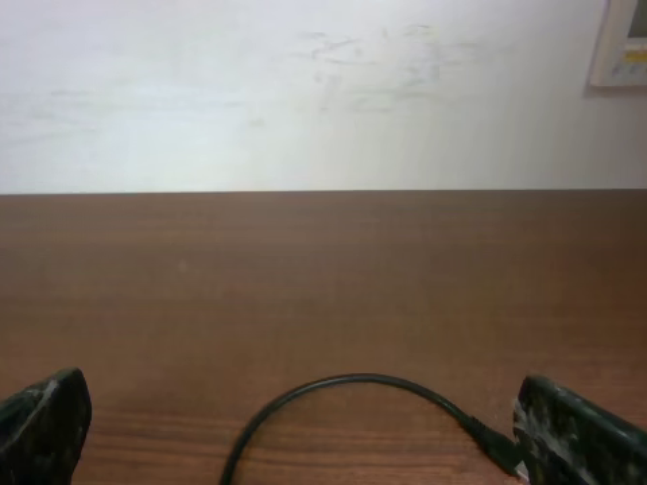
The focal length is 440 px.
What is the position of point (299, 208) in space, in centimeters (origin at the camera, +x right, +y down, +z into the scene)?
(-3.2, -4.6, 58.5)

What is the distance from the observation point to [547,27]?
527mm

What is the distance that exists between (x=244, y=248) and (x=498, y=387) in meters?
0.294

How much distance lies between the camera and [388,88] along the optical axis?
56.3cm

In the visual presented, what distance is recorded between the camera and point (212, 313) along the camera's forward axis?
0.395 metres

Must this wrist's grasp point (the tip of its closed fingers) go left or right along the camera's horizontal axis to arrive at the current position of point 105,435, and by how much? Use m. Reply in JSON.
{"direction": "left", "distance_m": 0.141}

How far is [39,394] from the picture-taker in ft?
0.253

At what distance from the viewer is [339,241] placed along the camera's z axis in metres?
0.507

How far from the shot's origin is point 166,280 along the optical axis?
441 millimetres

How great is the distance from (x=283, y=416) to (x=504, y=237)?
0.339 metres

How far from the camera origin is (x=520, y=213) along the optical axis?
0.563 meters

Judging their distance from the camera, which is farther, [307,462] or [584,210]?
[584,210]

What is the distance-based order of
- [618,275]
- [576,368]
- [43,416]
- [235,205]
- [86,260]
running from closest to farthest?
1. [43,416]
2. [576,368]
3. [618,275]
4. [86,260]
5. [235,205]

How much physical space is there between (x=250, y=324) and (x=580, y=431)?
12.81 inches

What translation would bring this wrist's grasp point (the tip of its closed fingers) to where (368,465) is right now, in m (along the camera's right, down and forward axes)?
(0.031, 0.101, 0.171)

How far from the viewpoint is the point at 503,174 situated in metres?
0.618

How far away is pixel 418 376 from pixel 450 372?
25mm

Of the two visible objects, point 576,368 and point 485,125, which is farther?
point 485,125

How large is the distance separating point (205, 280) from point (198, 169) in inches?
9.40

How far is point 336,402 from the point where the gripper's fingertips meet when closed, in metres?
0.227

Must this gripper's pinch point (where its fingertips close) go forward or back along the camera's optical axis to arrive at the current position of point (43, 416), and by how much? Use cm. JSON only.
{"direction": "back", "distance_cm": 1.9}

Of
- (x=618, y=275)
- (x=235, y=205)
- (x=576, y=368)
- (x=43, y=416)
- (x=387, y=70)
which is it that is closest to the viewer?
(x=43, y=416)

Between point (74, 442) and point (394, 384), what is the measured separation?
0.863 feet

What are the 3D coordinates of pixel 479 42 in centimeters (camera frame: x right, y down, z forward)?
(18.9, -24.4, 53.6)

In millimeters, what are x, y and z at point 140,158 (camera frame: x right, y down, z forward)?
(-262, -121, 614)

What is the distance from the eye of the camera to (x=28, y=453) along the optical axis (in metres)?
0.072

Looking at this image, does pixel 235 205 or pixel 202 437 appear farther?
pixel 235 205
